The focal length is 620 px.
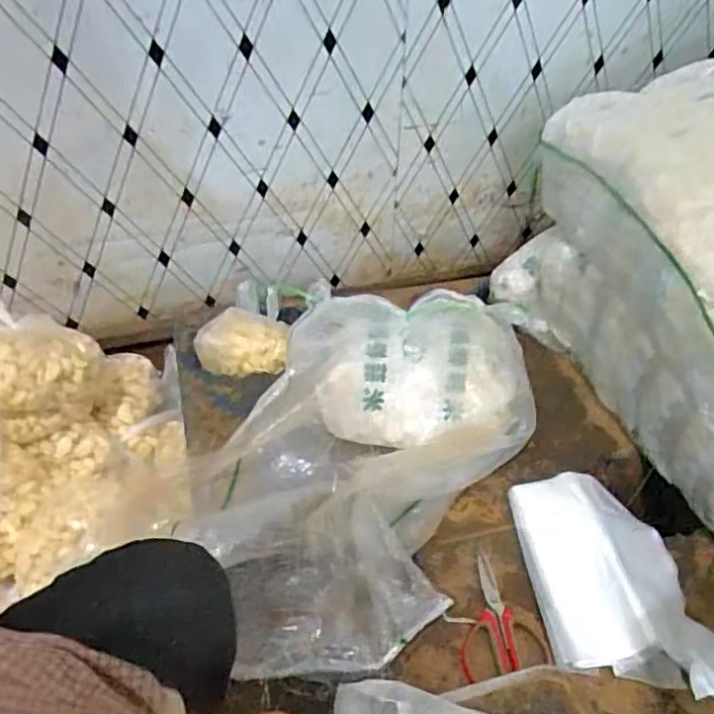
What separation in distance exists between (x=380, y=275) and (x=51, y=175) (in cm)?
55.5

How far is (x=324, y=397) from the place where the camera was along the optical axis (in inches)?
31.88

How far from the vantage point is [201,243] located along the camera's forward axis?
1.091 metres

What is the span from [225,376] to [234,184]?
0.308 m

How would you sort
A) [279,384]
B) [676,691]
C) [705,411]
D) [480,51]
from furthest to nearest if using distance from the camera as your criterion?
1. [480,51]
2. [279,384]
3. [705,411]
4. [676,691]

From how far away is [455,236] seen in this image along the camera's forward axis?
4.159ft

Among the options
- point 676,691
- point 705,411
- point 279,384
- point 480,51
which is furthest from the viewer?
point 480,51

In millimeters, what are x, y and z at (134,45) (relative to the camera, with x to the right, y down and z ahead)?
(-281, -385, 905)

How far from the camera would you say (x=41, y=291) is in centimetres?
105.3

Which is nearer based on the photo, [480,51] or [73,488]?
[73,488]

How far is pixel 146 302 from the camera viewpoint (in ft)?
3.687

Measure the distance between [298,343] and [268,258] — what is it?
359 mm

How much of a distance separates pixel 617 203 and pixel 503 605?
20.10 inches

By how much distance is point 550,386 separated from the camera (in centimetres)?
97.2

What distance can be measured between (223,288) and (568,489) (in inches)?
27.02

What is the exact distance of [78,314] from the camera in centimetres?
109.9

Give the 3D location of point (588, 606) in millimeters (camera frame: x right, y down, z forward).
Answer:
(262, 282, 640)

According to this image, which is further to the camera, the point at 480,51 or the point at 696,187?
the point at 480,51

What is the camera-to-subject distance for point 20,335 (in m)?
0.870

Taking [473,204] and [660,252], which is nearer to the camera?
[660,252]

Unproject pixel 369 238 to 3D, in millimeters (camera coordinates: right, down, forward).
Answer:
(28, -201, 1183)

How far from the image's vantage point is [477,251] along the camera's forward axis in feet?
4.246

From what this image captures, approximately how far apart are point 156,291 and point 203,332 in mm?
195
